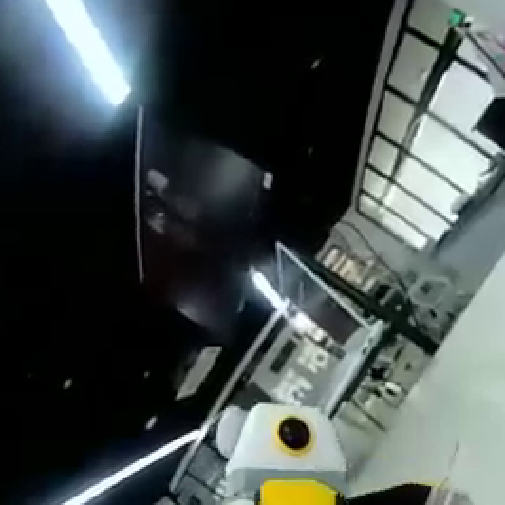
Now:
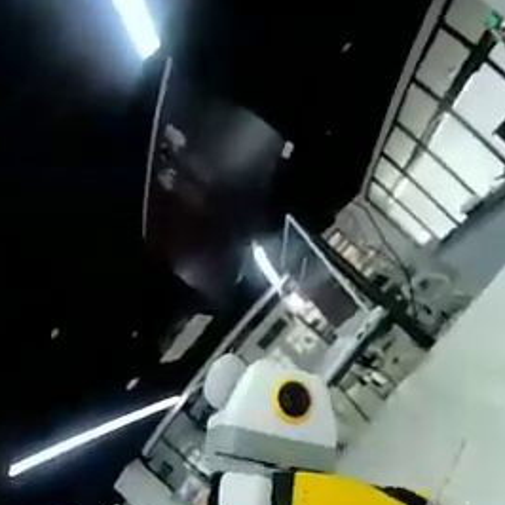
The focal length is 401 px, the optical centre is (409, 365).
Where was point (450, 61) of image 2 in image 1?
[420, 64]
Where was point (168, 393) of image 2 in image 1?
[188, 428]
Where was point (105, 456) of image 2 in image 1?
[133, 497]
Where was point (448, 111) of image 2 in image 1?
[426, 113]
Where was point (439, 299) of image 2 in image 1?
[443, 301]
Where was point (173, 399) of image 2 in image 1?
[194, 433]
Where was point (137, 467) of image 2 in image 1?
[166, 504]
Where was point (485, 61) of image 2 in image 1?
[454, 59]
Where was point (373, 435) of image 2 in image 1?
[388, 445]
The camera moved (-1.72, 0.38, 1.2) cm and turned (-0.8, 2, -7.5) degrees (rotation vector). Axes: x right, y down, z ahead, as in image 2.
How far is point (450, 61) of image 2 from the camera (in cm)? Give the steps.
Same point in image 1: (420, 64)
Lens distortion: too large to triangulate
Depth by eye ≈ 306.4 cm
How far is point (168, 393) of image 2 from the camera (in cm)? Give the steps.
Same point in image 1: (188, 428)
Lens distortion: too large to triangulate
Depth by eye ≈ 484.0 cm
